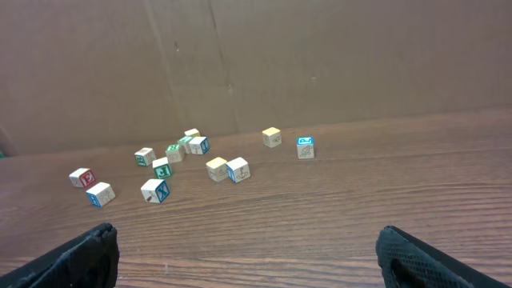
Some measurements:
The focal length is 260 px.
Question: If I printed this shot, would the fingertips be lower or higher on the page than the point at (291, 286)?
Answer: higher

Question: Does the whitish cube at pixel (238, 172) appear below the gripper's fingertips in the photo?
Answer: no

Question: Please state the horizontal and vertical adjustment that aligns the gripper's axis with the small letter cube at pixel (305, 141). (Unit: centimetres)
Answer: right: 9.3 cm, down: 12.6 cm

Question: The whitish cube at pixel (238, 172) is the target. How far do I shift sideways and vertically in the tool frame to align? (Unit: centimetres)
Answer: left: 2.8 cm, down: 16.3 cm

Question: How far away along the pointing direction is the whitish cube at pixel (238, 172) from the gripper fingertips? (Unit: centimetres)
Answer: around 31.8 cm

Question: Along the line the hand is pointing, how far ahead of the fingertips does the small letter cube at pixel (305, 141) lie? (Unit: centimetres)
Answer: around 36.9 cm

